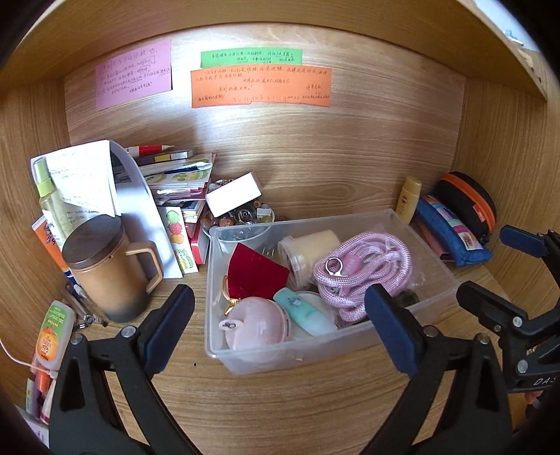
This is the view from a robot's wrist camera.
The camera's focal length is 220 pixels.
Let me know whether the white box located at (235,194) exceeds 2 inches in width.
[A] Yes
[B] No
[B] No
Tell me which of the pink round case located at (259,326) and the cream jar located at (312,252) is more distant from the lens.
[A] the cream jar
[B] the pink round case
[A] the cream jar
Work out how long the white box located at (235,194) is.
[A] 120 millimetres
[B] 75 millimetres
[B] 75 millimetres
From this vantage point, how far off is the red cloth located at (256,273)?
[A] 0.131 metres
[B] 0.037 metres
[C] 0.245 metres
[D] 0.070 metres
[C] 0.245 metres
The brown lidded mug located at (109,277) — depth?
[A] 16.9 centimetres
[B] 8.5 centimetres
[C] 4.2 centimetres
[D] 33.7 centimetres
[A] 16.9 centimetres
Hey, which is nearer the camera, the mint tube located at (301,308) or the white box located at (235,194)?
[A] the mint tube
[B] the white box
[A] the mint tube
